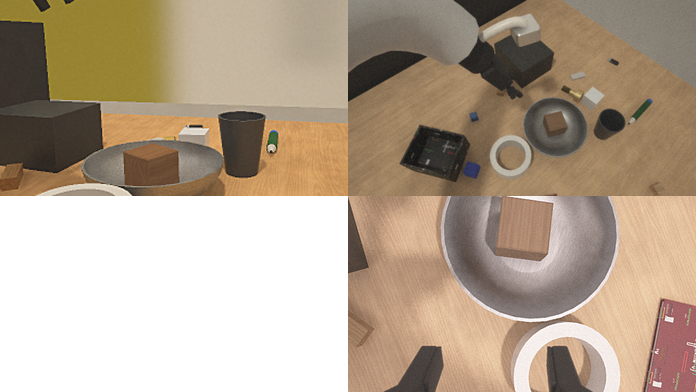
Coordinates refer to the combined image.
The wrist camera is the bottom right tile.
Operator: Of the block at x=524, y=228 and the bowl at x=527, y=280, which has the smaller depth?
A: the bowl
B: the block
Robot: B: the block
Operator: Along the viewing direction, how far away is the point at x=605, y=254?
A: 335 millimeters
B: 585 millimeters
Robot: A: 335 millimeters
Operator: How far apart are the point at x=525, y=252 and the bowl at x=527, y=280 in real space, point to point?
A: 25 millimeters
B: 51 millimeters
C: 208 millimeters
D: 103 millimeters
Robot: B: 51 millimeters
